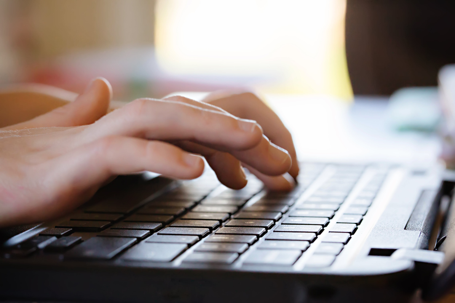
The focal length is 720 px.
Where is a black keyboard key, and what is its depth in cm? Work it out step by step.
Location: (100, 247)
Edges: (64, 254), (136, 240)
Apparent size = √((136 − 64)² + (254 − 240)²) = 73 px
Actual size ≈ 2.8 cm
Distance from the camera = focal length × actual size / apparent size = 720 × 2.8 / 73 = 27.6 cm
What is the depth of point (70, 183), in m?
0.298
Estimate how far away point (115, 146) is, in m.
0.290
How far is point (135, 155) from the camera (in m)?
0.288
